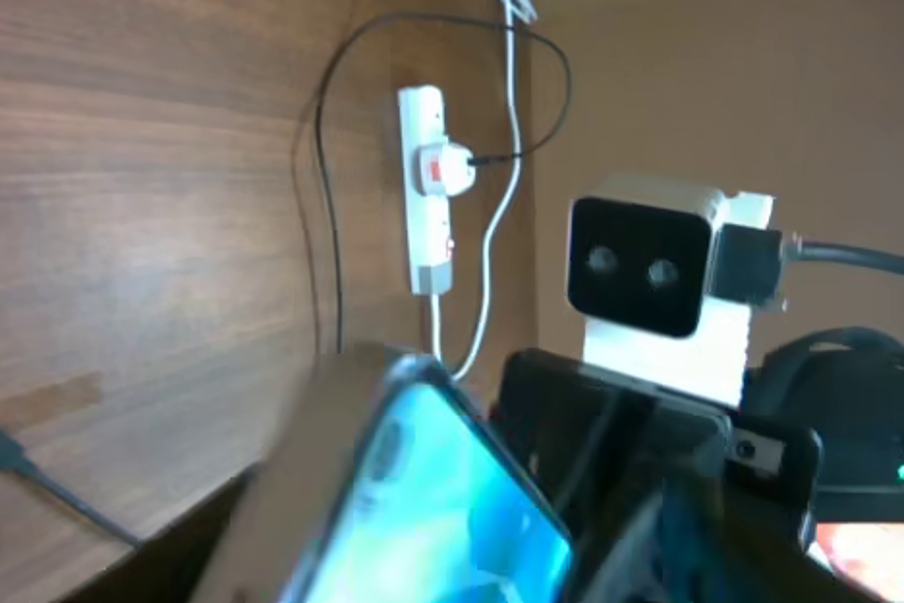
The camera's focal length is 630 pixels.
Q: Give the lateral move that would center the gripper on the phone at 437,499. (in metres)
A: left: 0.004 metres
